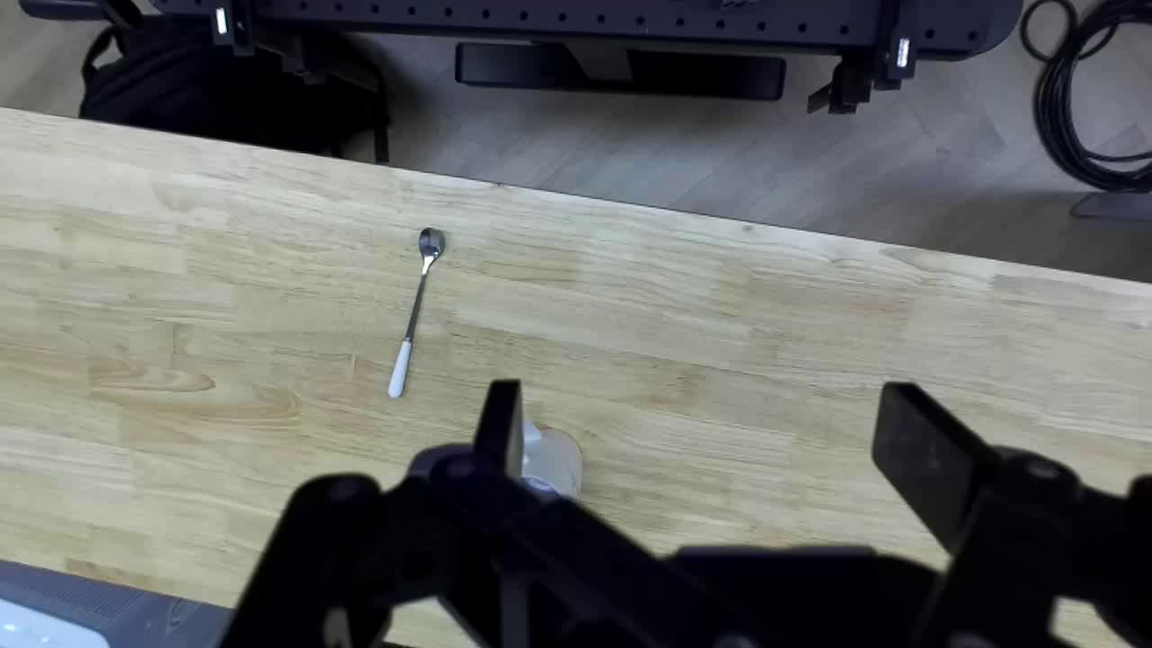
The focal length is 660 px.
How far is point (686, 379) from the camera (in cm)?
63.2
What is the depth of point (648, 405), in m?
0.641
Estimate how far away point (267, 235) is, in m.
0.651
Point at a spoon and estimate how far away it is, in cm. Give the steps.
Pixel: (429, 235)
Endpoints: (401, 394), (434, 229)
Apparent size = √((434 - 401)² + (394 - 229)²) = 168 px
True size ≈ 17.0 cm
Distance from the camera = focal length × true size / apparent size = 660 × 17.0 / 168 = 66.8 cm
